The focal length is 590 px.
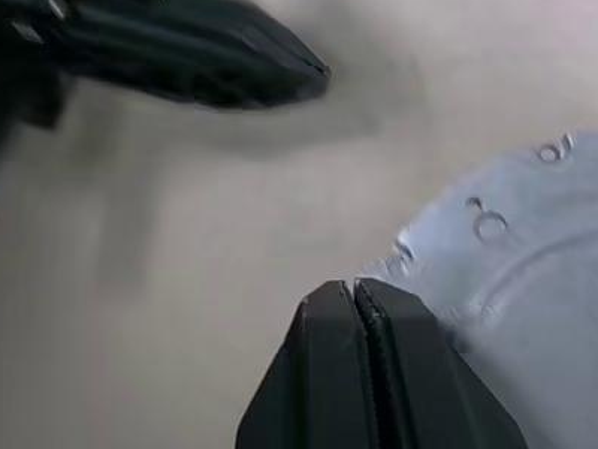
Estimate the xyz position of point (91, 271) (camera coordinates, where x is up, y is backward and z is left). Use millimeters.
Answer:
(-13, -167, 59)

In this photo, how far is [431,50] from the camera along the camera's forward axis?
0.195m

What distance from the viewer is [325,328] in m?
0.078

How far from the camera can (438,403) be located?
0.065 metres

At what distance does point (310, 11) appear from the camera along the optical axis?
0.207 meters

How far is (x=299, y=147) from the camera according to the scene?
179mm

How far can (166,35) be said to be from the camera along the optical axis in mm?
147

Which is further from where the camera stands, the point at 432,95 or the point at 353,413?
the point at 432,95

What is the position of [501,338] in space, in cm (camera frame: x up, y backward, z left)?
(-1.7, -9.0, -3.1)

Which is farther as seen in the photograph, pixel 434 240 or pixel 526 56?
pixel 526 56

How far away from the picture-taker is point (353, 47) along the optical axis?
197mm

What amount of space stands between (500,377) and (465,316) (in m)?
0.011

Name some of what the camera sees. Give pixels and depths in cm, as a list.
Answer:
- lid [591,324]: 8.8 cm

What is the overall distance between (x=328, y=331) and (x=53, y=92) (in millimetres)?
124

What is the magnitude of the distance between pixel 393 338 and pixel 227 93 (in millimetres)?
100

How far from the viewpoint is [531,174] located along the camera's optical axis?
0.104 meters

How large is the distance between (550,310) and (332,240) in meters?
0.078

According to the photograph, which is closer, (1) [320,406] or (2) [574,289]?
(1) [320,406]
